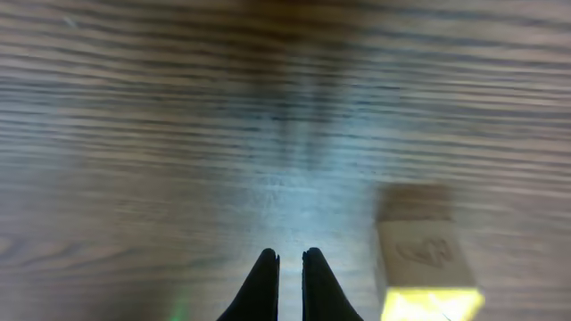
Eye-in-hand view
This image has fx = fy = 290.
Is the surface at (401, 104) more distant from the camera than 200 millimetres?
no

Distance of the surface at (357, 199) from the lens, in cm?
11.3 centimetres or so.

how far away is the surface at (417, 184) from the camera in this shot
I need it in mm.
Around 106 millimetres.

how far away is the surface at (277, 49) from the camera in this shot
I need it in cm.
Depth: 7.9 centimetres.

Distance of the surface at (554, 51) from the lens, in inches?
I'd estimate 2.9 inches.

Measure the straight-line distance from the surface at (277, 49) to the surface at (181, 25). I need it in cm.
It comes to 2.6 centimetres.

